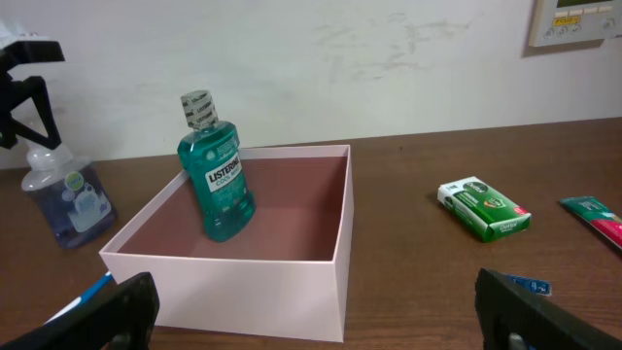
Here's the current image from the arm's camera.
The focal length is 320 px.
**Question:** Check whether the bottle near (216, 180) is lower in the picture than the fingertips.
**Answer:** No.

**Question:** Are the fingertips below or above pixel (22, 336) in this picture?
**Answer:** The fingertips appear above pixel (22, 336) in the picture.

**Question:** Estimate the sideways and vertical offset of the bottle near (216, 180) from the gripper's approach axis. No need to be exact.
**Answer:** To center the bottle near (216, 180) on the tool axis, the gripper moves 105 mm to the left and 82 mm down.

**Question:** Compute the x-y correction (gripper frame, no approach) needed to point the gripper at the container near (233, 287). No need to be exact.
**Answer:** The gripper should go 57 mm to the left and 107 mm down.

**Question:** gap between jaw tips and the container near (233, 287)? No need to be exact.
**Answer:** Roughly 163 mm.

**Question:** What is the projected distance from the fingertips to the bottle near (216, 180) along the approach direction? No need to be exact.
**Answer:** It's 246 mm.

